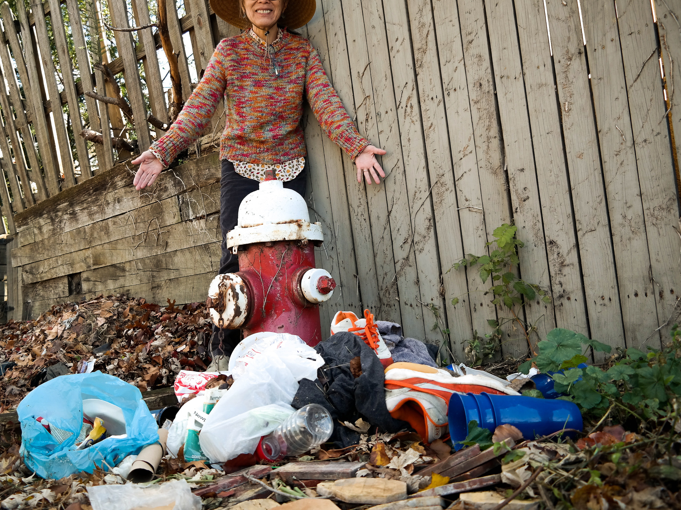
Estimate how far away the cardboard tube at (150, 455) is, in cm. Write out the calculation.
Endpoints: (163, 428), (135, 483)
True size ≈ 22.2 cm
Size in the image = √((163 − 135)² + (483 − 428)²) = 62 px
Focal length ≈ 570 px
Depth = focal length × true size ÷ size in the image = 570 × 22.2 ÷ 62 = 204.1 cm
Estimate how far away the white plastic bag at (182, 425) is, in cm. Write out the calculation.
Endpoints: (203, 395), (169, 455)
True size ≈ 27.2 cm
Size in the image = √((203 − 169)² + (455 − 395)²) = 69 px
Depth = focal length × true size ÷ size in the image = 570 × 27.2 ÷ 69 = 224.7 cm
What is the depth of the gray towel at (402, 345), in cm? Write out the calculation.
Endpoints: (376, 321), (437, 366)
True size ≈ 35.3 cm
Size in the image = √((437 − 376)² + (366 − 321)²) = 76 px
Depth = focal length × true size ÷ size in the image = 570 × 35.3 ÷ 76 = 264.8 cm
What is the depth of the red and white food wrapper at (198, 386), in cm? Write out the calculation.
Endpoints: (175, 394), (230, 372)
True size ≈ 28.5 cm
Size in the image = √((230 − 175)² + (394 − 372)²) = 59 px
Depth = focal length × true size ÷ size in the image = 570 × 28.5 ÷ 59 = 275.3 cm
